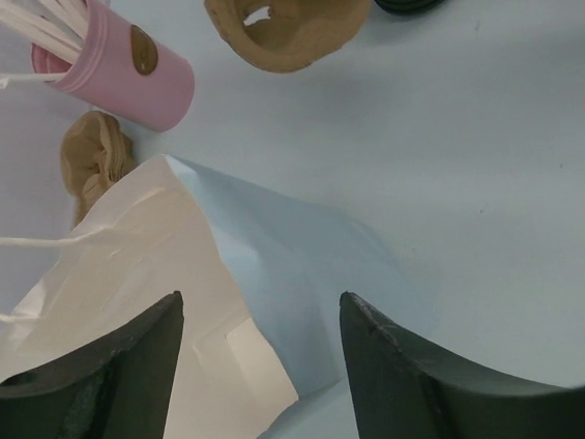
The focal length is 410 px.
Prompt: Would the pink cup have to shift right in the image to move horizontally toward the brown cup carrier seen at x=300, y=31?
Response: yes

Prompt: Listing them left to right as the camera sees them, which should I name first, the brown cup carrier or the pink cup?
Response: the pink cup

